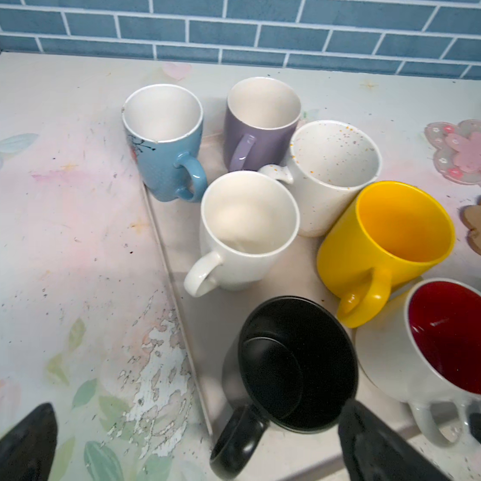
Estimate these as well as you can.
In the photo, the yellow mug is found to the right of the gripper.
In the pointing direction, the distance still to close between the jaws and the yellow mug is 21 centimeters.
The camera depth at the handle at x=196, y=278 is 23 centimeters.
